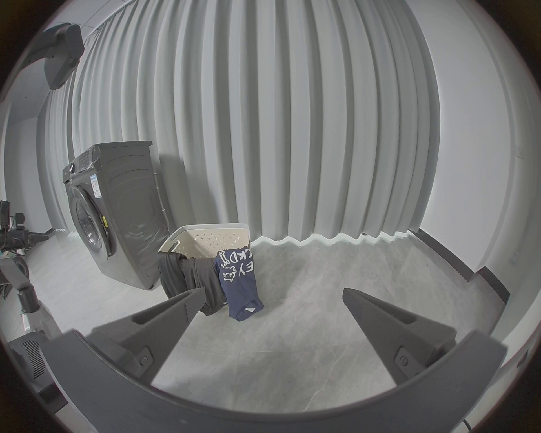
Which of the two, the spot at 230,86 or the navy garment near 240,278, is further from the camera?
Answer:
Of the spot at 230,86 and the navy garment near 240,278, the one farther from the camera is the spot at 230,86.
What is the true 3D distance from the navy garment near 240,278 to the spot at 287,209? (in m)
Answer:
The distance of the navy garment near 240,278 from the spot at 287,209 is about 0.695 m.
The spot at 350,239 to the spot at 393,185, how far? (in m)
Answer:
From the spot at 350,239 to the spot at 393,185 it is 0.567 m.
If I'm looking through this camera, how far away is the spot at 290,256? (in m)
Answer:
From the viewpoint of this photo, the spot at 290,256 is 1.010 m away.
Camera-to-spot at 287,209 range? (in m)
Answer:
Measured from the camera, the spot at 287,209 is 1.077 m away.
